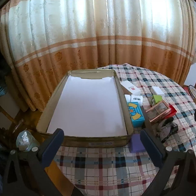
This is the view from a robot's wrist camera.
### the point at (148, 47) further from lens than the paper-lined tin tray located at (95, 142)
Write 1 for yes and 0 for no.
1

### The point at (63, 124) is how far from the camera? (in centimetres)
around 21.5 centimetres

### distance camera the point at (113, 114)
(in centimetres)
around 23.6 centimetres

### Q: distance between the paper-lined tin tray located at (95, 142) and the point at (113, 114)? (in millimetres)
around 101 millimetres

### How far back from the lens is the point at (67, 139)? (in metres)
around 0.149 metres

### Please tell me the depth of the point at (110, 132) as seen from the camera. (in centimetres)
around 19.7 centimetres

